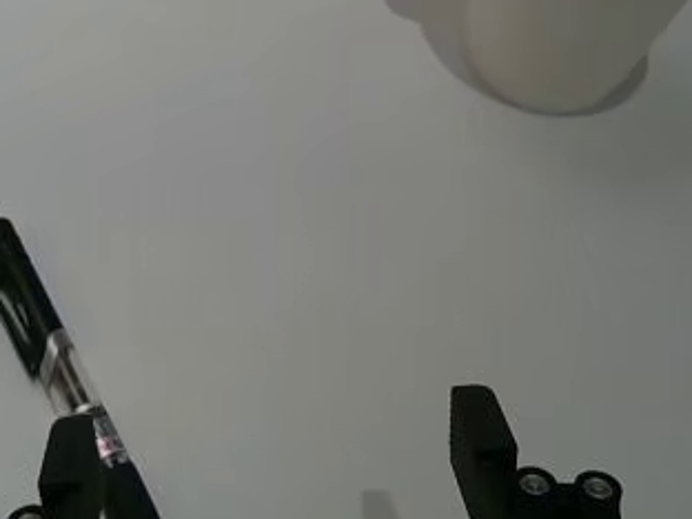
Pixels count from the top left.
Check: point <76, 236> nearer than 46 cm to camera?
yes

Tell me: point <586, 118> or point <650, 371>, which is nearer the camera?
point <650, 371>

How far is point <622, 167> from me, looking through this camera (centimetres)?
~32.8 cm

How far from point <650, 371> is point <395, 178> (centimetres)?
~9.9 cm

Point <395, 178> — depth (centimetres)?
~30.6 cm

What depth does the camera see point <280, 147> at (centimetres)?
~30.2 cm

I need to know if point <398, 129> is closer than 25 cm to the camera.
no

